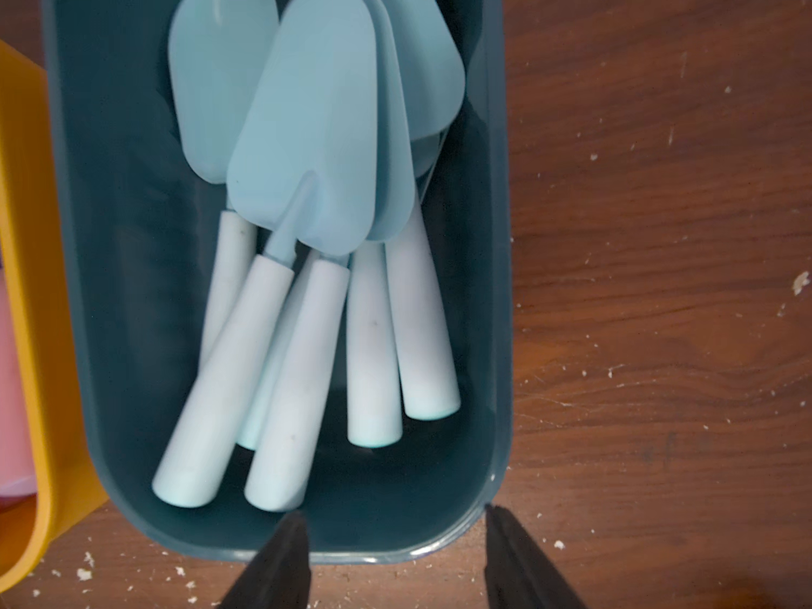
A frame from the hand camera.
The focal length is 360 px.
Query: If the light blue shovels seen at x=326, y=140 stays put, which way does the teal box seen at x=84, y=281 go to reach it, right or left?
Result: Right
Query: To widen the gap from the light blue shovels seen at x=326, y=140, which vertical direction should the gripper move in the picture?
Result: Down
